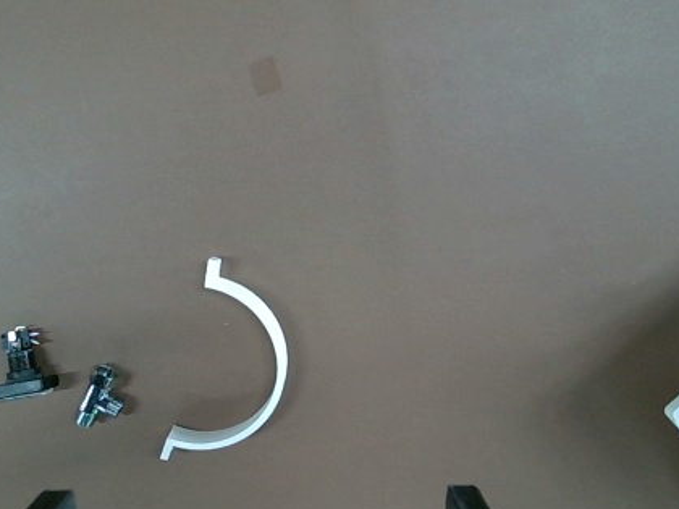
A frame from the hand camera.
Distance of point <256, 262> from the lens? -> About 22.4 inches
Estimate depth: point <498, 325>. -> About 22.7 inches
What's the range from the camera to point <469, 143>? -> About 21.9 inches
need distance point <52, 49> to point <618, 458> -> About 25.1 inches
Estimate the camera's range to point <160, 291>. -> About 22.5 inches
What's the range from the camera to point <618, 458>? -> About 23.3 inches
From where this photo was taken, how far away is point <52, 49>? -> About 21.4 inches
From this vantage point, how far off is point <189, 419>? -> About 23.1 inches
